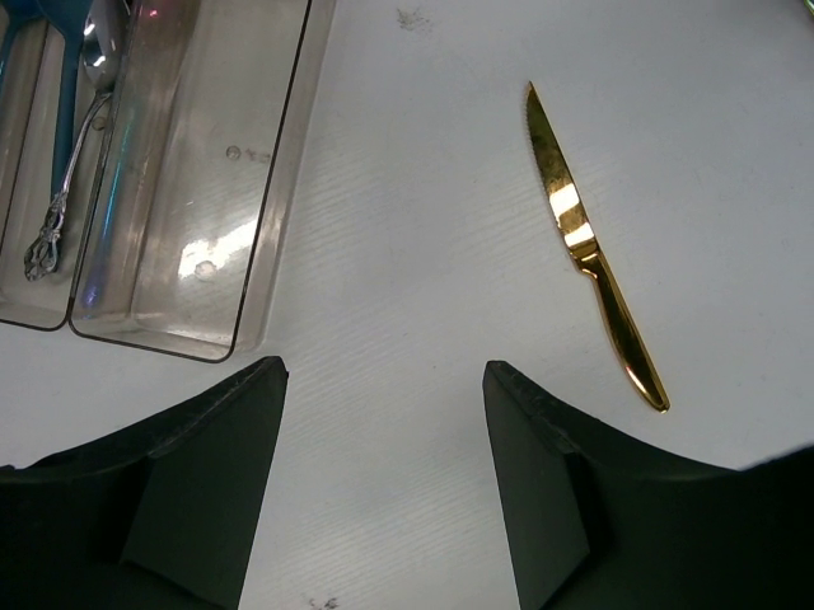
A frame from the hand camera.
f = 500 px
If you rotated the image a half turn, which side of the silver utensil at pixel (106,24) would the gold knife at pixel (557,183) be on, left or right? left
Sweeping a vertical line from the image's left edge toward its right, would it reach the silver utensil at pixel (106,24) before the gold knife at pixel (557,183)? yes
